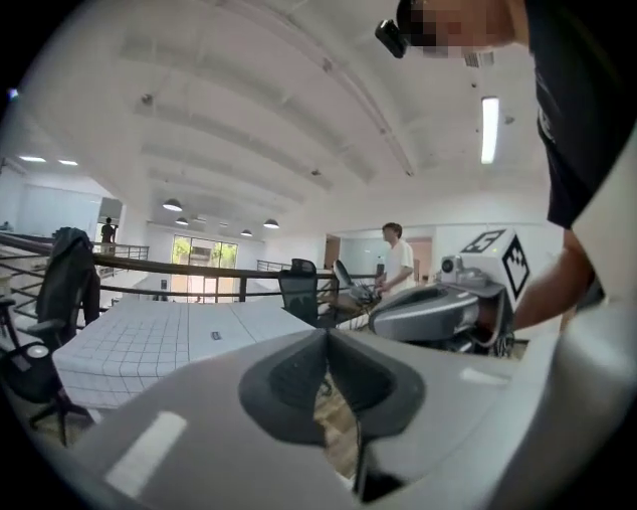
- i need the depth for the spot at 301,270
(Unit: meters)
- 1.49 m.
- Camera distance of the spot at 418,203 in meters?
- 2.71 m.
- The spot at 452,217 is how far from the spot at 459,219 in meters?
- 0.14 m.
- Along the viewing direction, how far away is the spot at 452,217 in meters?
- 2.22 m.
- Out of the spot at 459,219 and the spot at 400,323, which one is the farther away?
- The spot at 459,219.
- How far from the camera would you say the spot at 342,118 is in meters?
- 1.91 m.
